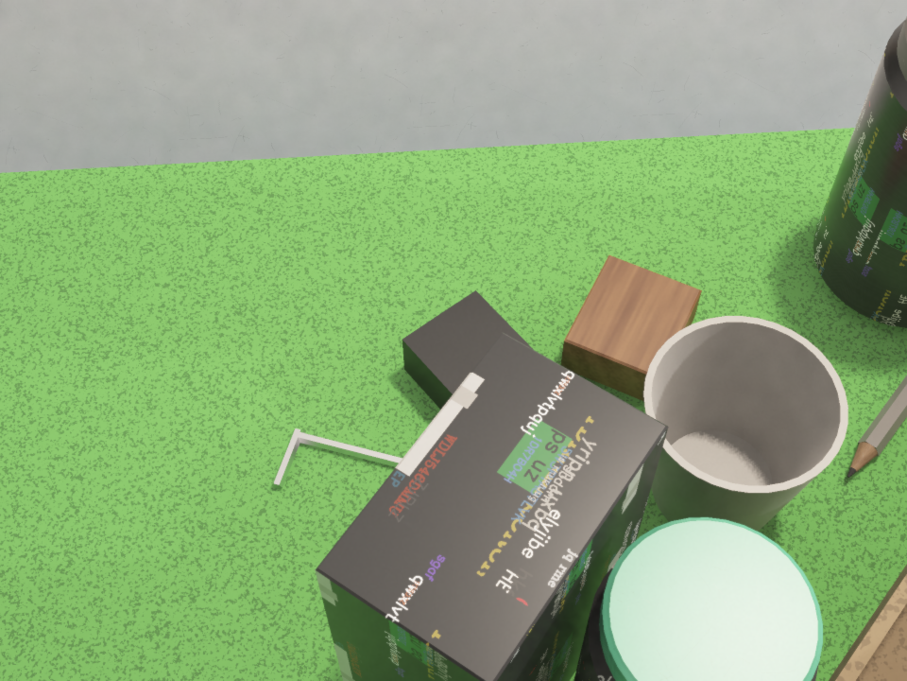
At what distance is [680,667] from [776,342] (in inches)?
7.29

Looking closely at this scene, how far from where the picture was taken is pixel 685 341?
1.740 ft

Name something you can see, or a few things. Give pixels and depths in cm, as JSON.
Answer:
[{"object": "hex key", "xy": [329, 445], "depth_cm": 58.1}]

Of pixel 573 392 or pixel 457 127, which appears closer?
pixel 573 392

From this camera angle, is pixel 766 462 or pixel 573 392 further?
pixel 766 462

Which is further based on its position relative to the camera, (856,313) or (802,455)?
(856,313)

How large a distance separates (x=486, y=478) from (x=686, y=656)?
0.266 ft

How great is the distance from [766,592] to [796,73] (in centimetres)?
68.9

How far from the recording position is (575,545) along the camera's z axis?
1.270 feet

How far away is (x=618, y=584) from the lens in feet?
1.325

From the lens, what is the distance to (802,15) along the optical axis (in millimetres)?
953

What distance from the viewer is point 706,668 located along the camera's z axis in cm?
38.9

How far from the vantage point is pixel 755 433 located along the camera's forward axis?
22.62 inches

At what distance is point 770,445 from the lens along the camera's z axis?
0.569m

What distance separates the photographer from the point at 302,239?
648 mm

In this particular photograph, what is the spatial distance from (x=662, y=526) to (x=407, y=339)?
200 mm

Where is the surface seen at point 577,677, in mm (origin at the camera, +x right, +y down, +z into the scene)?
(44, 118, 454)

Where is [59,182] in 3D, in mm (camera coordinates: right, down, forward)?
(-204, -82, 669)
